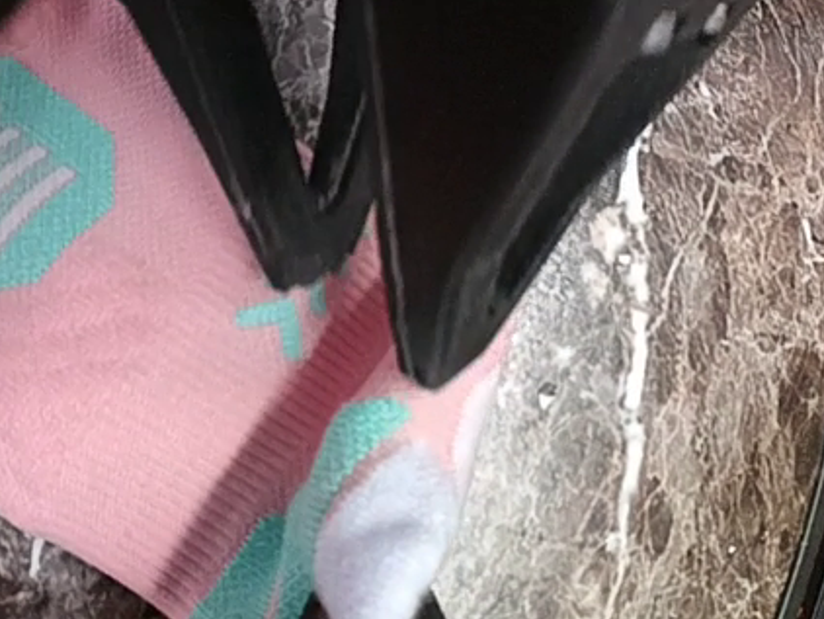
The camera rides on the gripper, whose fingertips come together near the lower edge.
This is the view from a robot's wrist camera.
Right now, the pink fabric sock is 7.6 centimeters from the gripper tips.
